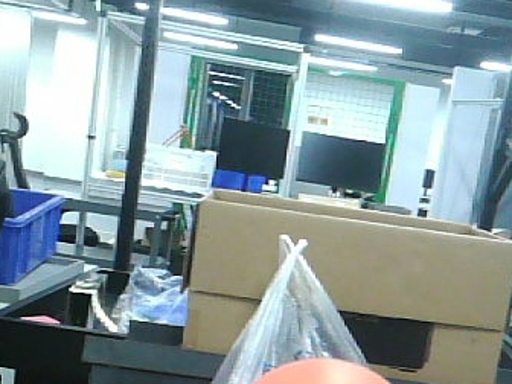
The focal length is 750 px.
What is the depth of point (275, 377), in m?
0.141
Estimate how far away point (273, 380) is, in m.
0.139
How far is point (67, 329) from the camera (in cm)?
133.0
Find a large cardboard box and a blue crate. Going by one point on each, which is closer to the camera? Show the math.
Large cardboard box: at (409, 276), depth: about 102.7 cm
Blue crate: at (31, 232), depth: about 160.2 cm
Compare the depths: 102.7 < 160.2
Closer: large cardboard box
